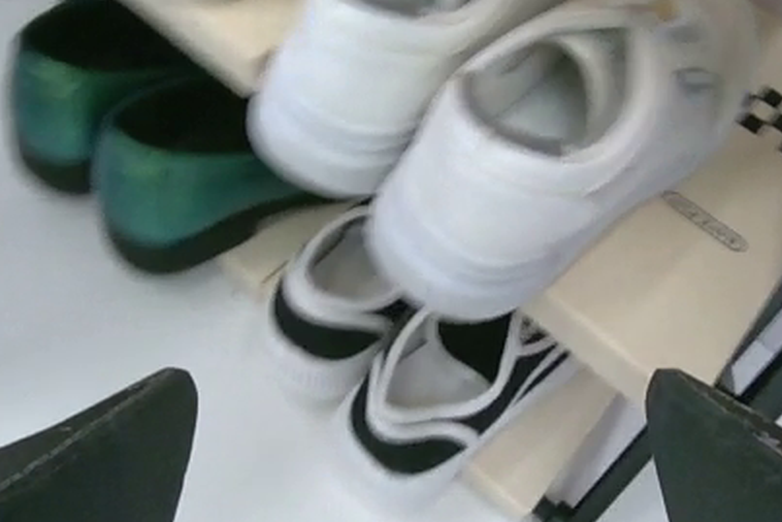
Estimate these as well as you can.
Operator: If the arm reached for the image centre instead of the green shoe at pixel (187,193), which way would it be off from the green shoe, left or right?
Robot: Right
Operator: In the picture, if the black-and-white sneaker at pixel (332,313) slid a little to the left, would the sideways gap between the black-and-white sneaker and the green shoe widen?
Robot: No
